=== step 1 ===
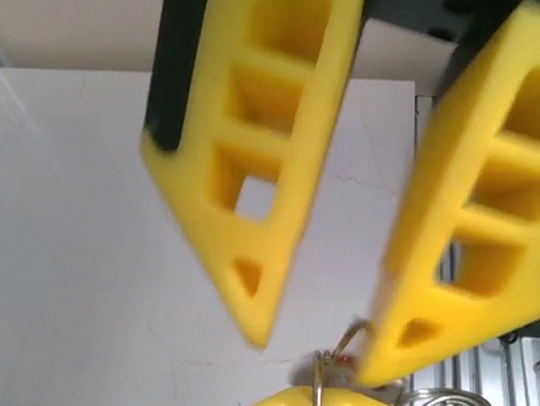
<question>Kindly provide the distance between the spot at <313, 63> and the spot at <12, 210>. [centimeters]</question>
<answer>Somewhere around 67.8 cm.</answer>
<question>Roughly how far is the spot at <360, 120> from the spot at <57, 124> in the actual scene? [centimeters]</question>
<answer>Around 42.5 cm.</answer>
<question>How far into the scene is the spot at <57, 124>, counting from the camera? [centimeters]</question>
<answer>Roughly 77.2 cm.</answer>
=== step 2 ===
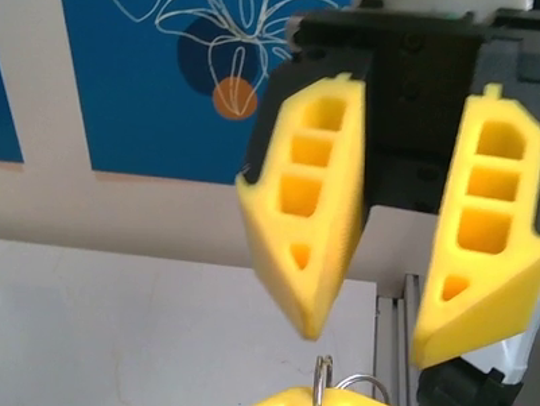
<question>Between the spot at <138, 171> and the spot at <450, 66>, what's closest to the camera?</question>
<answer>The spot at <450, 66>, it seems.</answer>
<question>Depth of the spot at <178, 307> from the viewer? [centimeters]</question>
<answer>74.9 cm or so.</answer>
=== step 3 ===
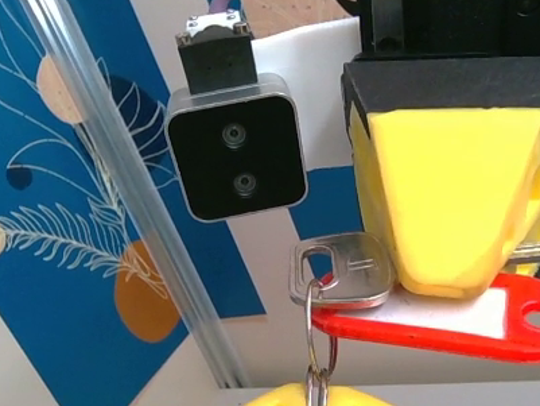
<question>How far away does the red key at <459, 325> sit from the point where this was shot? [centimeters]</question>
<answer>It's 8.9 cm away.</answer>
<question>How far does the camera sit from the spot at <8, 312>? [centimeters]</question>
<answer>65.9 cm.</answer>
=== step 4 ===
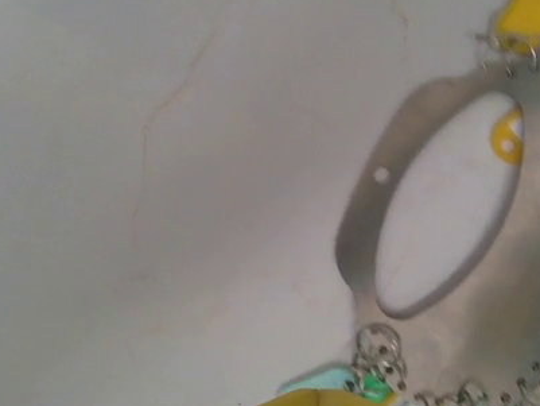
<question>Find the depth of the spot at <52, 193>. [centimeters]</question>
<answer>Somewhere near 34.5 cm.</answer>
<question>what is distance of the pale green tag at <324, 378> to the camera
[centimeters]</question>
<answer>Roughly 26.5 cm from the viewpoint.</answer>
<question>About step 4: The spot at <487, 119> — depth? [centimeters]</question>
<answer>It's about 24.1 cm away.</answer>
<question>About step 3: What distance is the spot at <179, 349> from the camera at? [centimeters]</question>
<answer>I'd estimate 89.3 cm.</answer>
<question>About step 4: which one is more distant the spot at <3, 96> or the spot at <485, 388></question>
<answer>Probably the spot at <3, 96>.</answer>
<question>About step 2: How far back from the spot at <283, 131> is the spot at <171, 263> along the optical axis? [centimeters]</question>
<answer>About 70.4 cm.</answer>
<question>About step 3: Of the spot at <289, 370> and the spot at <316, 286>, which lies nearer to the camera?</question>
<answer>The spot at <316, 286> is in front.</answer>
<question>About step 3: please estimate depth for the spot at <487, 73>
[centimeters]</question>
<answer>11.9 cm or so.</answer>
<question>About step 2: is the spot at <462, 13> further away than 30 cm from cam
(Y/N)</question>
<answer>N</answer>
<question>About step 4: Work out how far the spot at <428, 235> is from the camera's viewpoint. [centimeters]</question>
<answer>The camera is 24.8 cm from the spot at <428, 235>.</answer>
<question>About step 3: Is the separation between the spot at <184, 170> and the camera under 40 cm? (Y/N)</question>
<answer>Y</answer>
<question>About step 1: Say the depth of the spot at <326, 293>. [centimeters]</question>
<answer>The camera is 55.2 cm from the spot at <326, 293>.</answer>
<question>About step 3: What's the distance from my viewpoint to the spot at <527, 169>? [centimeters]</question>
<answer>Around 9.5 cm.</answer>
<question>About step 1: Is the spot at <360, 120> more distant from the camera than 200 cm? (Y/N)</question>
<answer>N</answer>
